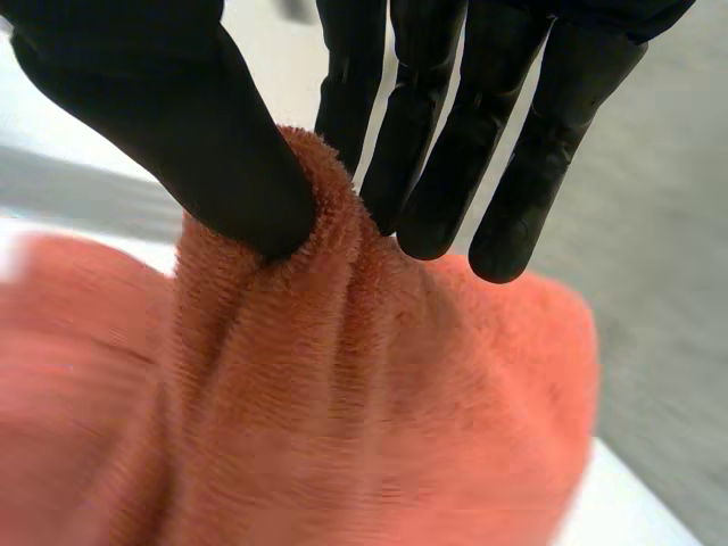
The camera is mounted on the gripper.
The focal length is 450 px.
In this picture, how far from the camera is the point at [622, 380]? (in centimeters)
~54.3 centimeters
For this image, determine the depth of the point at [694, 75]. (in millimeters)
~524 millimeters
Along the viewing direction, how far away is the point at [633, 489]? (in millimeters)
~500 millimeters
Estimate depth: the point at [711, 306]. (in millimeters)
~496 millimeters
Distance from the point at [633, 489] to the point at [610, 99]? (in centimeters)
~47.7 centimeters
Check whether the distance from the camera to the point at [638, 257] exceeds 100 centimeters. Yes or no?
no
